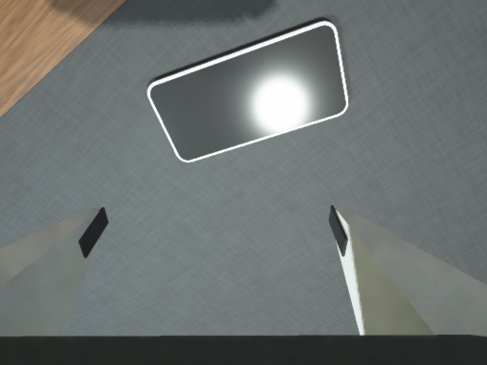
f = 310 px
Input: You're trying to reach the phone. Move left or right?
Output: right
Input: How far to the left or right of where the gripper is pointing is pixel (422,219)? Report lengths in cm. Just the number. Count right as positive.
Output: +18.3
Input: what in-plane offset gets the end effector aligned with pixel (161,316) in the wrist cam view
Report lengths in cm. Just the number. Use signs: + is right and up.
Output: (-9.1, -26.5)
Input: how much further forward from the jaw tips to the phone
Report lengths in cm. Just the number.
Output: 14.7
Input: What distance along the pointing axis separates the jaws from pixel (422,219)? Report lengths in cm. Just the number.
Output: 15.9
